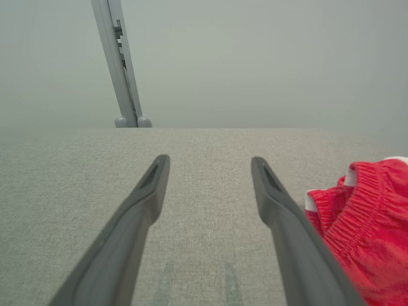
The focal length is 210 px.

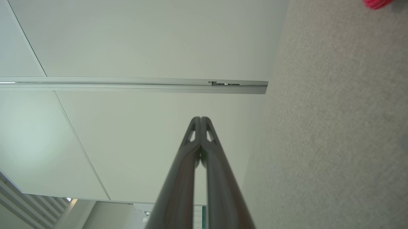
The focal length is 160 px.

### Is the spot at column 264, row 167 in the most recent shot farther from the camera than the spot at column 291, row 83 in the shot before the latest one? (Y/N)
N

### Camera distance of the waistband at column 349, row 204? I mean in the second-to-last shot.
5.2 inches

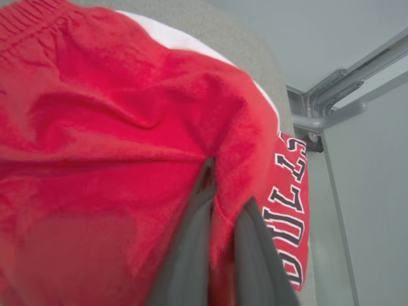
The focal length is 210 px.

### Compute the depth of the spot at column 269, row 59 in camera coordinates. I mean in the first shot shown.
21.3 inches

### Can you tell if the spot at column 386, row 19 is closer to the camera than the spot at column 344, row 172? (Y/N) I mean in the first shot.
N

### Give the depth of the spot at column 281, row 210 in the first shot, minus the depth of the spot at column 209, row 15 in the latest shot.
-8.1 inches

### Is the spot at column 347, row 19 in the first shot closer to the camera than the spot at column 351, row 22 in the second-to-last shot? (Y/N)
N

